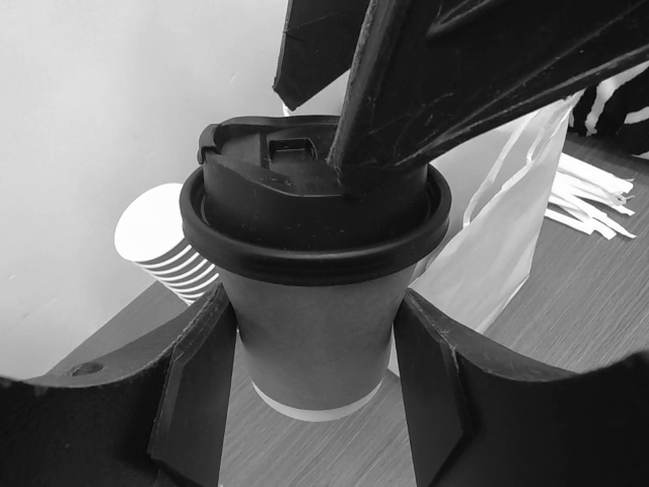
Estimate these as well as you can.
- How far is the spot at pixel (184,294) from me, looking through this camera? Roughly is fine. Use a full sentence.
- Seen from the camera, the spot at pixel (184,294) lies at a depth of 42 cm.
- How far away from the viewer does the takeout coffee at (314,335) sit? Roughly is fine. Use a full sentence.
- The camera is separated from the takeout coffee at (314,335) by 12 cm.
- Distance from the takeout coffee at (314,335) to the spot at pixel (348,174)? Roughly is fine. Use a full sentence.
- The straight-line distance between the spot at pixel (348,174) and the takeout coffee at (314,335) is 5 cm.
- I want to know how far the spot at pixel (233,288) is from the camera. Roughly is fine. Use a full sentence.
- The estimated depth of the spot at pixel (233,288) from the camera is 12 cm.
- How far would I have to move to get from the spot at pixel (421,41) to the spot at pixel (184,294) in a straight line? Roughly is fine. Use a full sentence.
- Measured in 3D, the distance from the spot at pixel (421,41) to the spot at pixel (184,294) is 39 cm.
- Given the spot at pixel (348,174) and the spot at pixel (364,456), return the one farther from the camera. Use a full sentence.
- In terms of distance to the camera, between the spot at pixel (348,174) and the spot at pixel (364,456) the larger belongs to the spot at pixel (364,456).
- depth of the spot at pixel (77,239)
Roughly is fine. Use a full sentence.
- The spot at pixel (77,239) has a depth from the camera of 59 cm.
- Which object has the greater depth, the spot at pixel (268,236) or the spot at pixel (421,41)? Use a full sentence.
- Of the spot at pixel (268,236) and the spot at pixel (421,41), the one with the larger depth is the spot at pixel (268,236).
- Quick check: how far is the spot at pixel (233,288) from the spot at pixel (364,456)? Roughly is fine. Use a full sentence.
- The direct distance between the spot at pixel (233,288) and the spot at pixel (364,456) works out to 40 cm.
